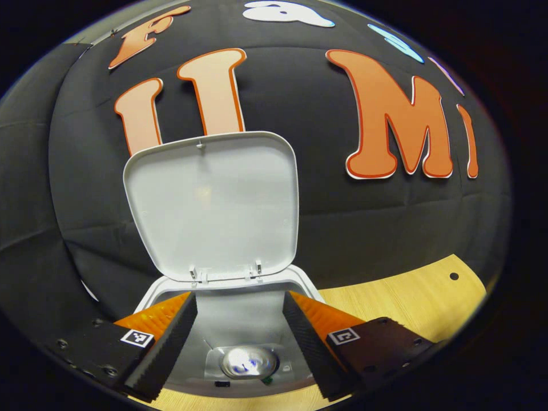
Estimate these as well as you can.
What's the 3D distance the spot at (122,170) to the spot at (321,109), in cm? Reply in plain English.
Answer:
Straight-line distance, the spot at (122,170) to the spot at (321,109): 43.1 cm.
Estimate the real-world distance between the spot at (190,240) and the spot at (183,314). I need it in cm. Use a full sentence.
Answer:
The distance from the spot at (190,240) to the spot at (183,314) is 12.3 cm.
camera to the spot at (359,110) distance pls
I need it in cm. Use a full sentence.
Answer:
The spot at (359,110) appears at a camera distance of 26.2 cm.
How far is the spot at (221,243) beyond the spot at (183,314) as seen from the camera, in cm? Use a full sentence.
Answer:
Subtracting the depth of the spot at (183,314) from that of the spot at (221,243) gives 12.1 cm.
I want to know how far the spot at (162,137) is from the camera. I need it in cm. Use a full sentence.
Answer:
The camera is separated from the spot at (162,137) by 27.9 cm.
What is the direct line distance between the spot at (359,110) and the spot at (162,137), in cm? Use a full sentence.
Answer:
Between the spot at (359,110) and the spot at (162,137), the distance is 37.2 cm.
